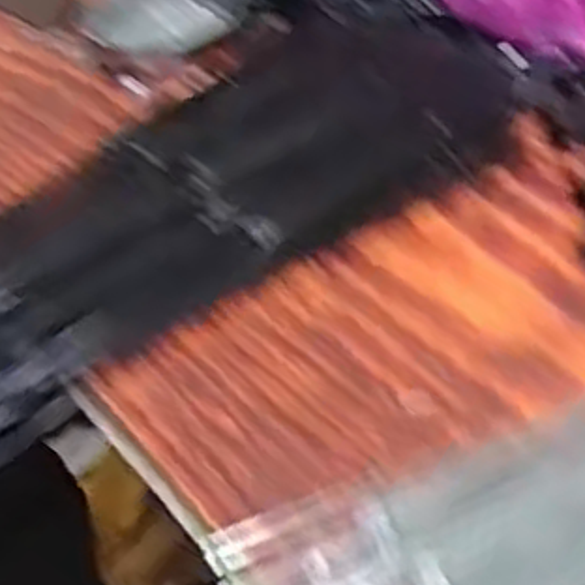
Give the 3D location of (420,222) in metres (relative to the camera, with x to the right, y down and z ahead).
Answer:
(0.082, -0.045, 0.732)

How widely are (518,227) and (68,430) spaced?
103.2 centimetres

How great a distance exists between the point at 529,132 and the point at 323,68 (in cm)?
16.3

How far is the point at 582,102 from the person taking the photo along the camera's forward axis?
0.81 m

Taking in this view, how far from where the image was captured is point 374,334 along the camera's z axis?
67.1cm

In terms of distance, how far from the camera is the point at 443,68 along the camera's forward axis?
80.5cm

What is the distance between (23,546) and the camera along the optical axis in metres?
0.93

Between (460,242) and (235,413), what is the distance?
18.7 centimetres

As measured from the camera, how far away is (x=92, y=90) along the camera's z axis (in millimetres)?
856

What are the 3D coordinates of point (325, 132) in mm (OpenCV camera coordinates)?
(22, -108, 773)

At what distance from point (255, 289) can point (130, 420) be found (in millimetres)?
118

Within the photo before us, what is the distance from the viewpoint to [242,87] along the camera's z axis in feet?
2.88

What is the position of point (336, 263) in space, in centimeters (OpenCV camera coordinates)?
(2.7, -1.8, 71.1)

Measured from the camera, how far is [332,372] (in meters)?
0.65

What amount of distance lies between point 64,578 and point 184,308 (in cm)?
40.5

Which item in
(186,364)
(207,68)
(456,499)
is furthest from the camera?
(207,68)

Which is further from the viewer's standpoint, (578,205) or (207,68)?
(207,68)

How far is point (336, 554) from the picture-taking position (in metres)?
0.53

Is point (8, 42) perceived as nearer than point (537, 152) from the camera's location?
No

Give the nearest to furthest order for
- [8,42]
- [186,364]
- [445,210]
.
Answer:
1. [186,364]
2. [445,210]
3. [8,42]

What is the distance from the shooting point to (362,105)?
2.549 feet

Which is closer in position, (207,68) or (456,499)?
(456,499)

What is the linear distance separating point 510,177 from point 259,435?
0.26 meters
